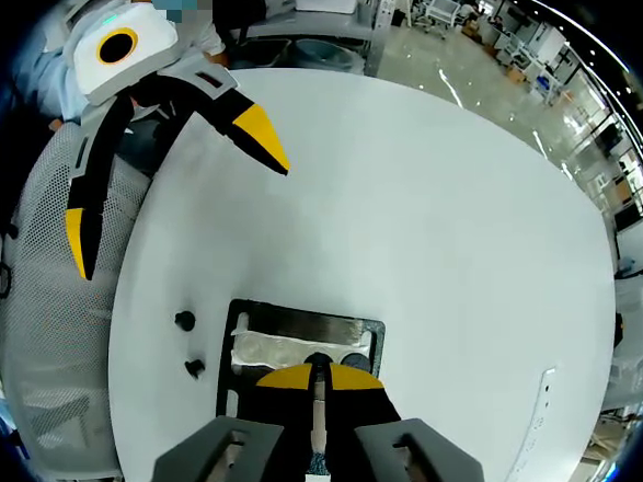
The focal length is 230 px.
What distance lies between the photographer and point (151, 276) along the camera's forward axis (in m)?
0.189

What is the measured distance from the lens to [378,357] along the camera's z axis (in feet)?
0.576

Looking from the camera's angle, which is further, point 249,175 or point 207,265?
point 249,175

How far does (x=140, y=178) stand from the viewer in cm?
21.9

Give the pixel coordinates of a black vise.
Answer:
(254, 319)

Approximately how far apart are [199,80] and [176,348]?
8.64 inches

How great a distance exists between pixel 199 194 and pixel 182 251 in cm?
6.5

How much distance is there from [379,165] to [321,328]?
0.188m

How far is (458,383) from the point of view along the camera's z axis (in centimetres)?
17.3

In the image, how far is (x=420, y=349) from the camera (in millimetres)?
184

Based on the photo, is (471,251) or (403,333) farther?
(471,251)

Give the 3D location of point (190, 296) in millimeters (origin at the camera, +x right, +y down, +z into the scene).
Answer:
(-123, 51, 187)

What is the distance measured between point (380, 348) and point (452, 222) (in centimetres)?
15.8

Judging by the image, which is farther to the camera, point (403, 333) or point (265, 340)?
point (403, 333)

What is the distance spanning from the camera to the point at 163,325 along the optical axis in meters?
0.175

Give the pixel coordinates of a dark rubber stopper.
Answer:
(318,360)

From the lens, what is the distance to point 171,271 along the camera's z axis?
19.3 centimetres

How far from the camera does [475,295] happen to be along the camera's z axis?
0.205m

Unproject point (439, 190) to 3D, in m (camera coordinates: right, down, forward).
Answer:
(0.140, -0.061, 0.244)
